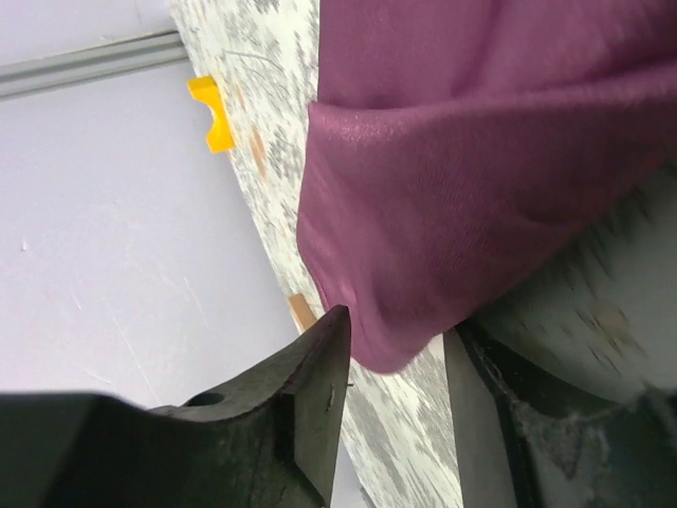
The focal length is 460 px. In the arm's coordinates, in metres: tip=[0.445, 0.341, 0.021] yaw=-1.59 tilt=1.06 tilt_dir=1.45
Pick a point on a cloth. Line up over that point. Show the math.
Cloth: pixel (499, 111)
Going straight down, the gripper lands at: (397, 315)
Gap right in the image ≈ 0.029 m
Gap up in the image ≈ 0.083 m
Image right, in the arm's axes = (cos(yaw), sin(yaw)) = (cos(-1.59), sin(-1.59)) = (-0.019, -1.000)
Image up, in the arm's axes = (-sin(yaw), cos(yaw)) = (1.000, -0.019)
Move = gap right × image right + gap up × image up = 0.029 × (-0.019, -1.000) + 0.083 × (1.000, -0.019) = (0.082, -0.031) m
Target = tip + move = (0.445, 0.341) + (0.082, -0.031) = (0.527, 0.310) m
Length of the move = √(0.082² + (-0.031)²) = 0.088 m
Lined up to begin with (within 0.02 m)? 0.088 ≥ 0.02, so no
